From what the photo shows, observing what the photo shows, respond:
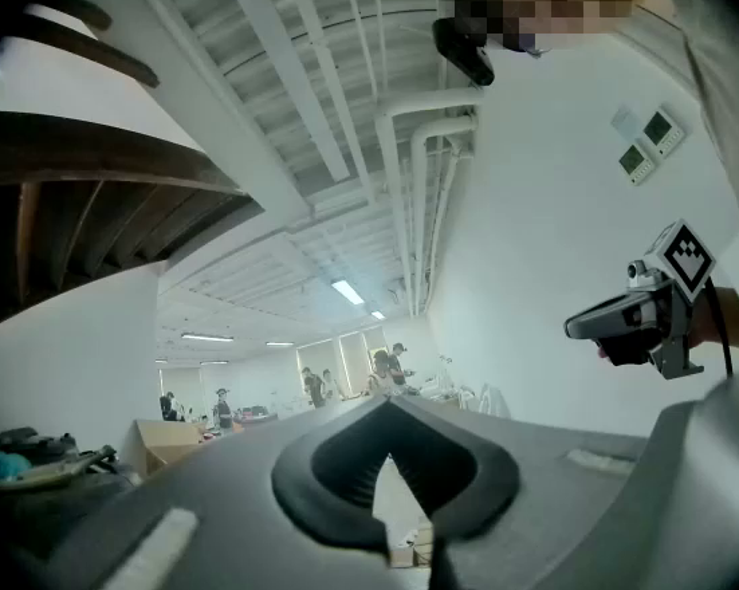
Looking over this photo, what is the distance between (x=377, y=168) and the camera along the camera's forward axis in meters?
1.18

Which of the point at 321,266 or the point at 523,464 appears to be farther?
the point at 321,266

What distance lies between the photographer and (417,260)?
89.03 inches

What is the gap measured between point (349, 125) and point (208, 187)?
0.71 m

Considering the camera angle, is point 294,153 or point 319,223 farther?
point 319,223

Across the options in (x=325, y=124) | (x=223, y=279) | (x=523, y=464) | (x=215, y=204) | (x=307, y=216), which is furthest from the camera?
(x=223, y=279)

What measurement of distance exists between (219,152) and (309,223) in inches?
29.31

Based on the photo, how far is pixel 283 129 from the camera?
0.94m

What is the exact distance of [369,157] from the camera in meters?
1.20

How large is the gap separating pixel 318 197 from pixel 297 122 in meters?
0.49

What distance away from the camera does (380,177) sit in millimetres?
1237

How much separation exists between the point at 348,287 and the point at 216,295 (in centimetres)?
190.2

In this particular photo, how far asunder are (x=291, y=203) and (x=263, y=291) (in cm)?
197.9

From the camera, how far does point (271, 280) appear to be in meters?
2.58

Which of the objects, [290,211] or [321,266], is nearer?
[290,211]

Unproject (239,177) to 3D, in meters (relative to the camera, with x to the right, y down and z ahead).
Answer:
(-0.717, -0.637, 0.923)

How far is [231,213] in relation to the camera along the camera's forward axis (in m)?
1.32

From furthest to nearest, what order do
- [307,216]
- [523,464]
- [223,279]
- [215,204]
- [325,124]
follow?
[223,279]
[307,216]
[215,204]
[325,124]
[523,464]

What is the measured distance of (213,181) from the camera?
2.568 ft

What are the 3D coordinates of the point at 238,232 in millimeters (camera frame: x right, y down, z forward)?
(-965, -455, 1323)

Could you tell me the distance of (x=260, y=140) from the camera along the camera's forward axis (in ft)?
2.66

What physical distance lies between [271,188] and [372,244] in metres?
1.45

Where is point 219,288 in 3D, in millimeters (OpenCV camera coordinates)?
(-2004, -83, 2390)
